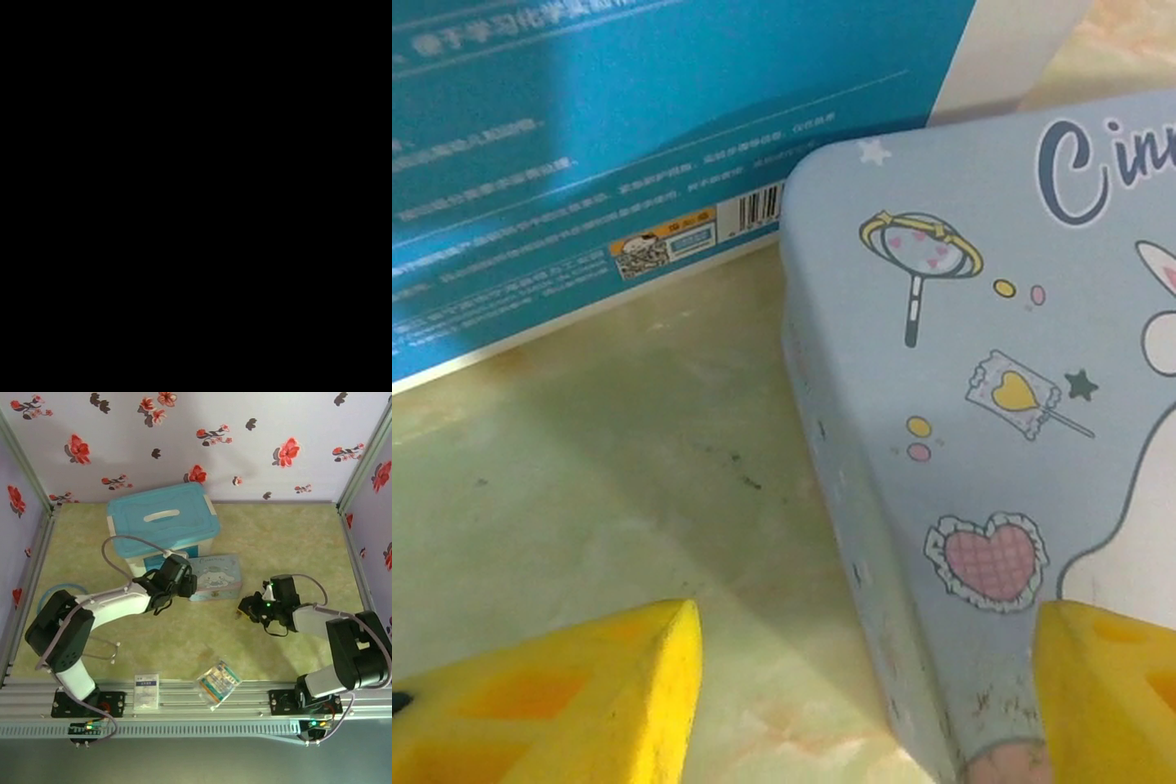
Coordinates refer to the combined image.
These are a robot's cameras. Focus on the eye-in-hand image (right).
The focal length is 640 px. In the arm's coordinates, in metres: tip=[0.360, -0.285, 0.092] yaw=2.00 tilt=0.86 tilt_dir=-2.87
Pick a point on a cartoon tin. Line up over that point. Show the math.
Cartoon tin: at (1072, 411)
Going straight down, the gripper lands at: (814, 602)
Error right in the image ≈ 0.035 m
Error up in the image ≈ 0.030 m
Image right, in the arm's axes = (cos(yaw), sin(yaw)) = (cos(2.00), sin(2.00)) = (-0.416, 0.909)
Image up, in the arm's axes = (-sin(yaw), cos(yaw)) = (-0.909, -0.416)
Move = error right · image right + error up · image up = 0.035 · (-0.416, 0.909) + 0.030 · (-0.909, -0.416) = (-0.042, 0.019) m
Goal = tip + move = (0.360, -0.285) + (-0.042, 0.019) = (0.318, -0.266) m
Length of the move = √((-0.042)² + 0.019²) = 0.046 m
Lined up before the move (within 0.02 m)? 0.046 ≥ 0.02, so no
